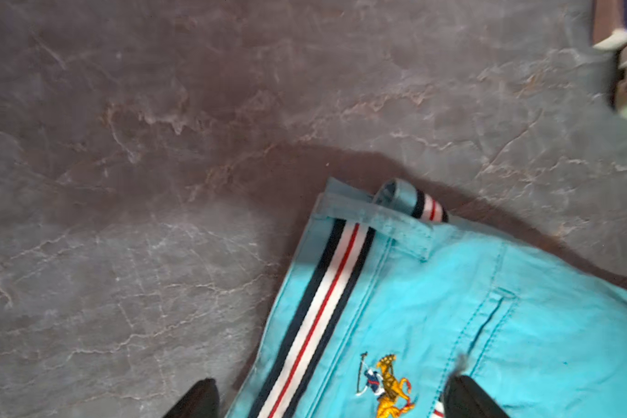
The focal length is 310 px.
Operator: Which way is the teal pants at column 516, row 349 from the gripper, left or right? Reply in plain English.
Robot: With the gripper as reference, the teal pants at column 516, row 349 sits to the right.
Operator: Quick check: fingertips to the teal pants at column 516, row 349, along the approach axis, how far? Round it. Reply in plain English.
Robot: The remaining forward travel before the fingers are even with the teal pants at column 516, row 349 is 5 centimetres.
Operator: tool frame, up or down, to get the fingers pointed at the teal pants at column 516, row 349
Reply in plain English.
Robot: In the gripper's own frame, the vertical direction toward the teal pants at column 516, row 349 is down.
